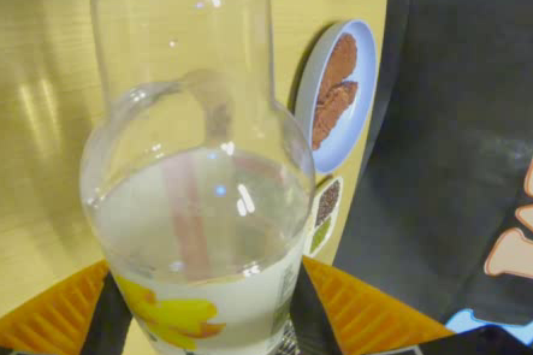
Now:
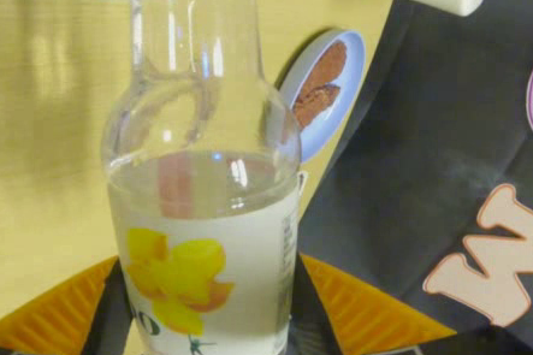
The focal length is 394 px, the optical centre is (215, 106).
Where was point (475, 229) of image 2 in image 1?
[525, 200]
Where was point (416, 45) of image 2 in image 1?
[420, 30]
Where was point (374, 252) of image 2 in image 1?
[427, 246]
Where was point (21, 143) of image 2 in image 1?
[32, 186]
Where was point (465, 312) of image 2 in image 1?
[531, 286]
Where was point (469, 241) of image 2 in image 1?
[522, 213]
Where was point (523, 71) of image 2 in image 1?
[532, 29]
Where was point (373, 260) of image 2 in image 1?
[428, 254]
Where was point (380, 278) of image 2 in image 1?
[437, 270]
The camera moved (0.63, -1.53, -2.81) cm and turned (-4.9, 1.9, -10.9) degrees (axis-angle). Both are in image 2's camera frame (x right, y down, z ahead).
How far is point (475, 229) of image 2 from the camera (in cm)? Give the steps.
Same point in image 1: (525, 200)
Lens distortion: too large to triangulate
Estimated depth ≈ 63.8 cm
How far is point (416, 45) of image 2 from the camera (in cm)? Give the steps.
Same point in image 1: (420, 30)
Lens distortion: too large to triangulate
Estimated depth ≈ 75.9 cm
